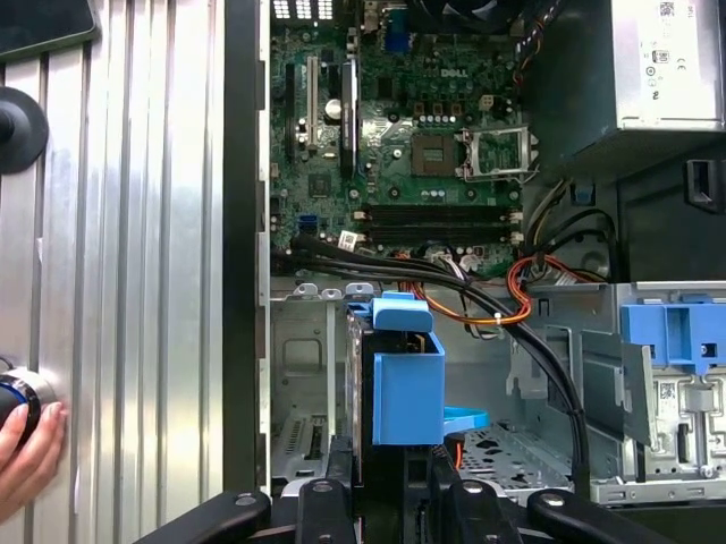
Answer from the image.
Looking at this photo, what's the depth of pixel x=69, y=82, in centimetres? Its depth is about 43.3 centimetres.
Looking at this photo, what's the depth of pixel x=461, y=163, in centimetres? Its depth is about 43.8 centimetres.
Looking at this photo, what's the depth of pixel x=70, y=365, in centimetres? Its depth is about 42.1 centimetres.
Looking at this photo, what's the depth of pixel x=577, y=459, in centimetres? Its depth is about 30.4 centimetres.
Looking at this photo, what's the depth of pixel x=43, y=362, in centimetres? Its depth is about 41.9 centimetres.
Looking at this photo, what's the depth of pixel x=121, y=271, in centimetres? Its depth is about 42.8 centimetres.
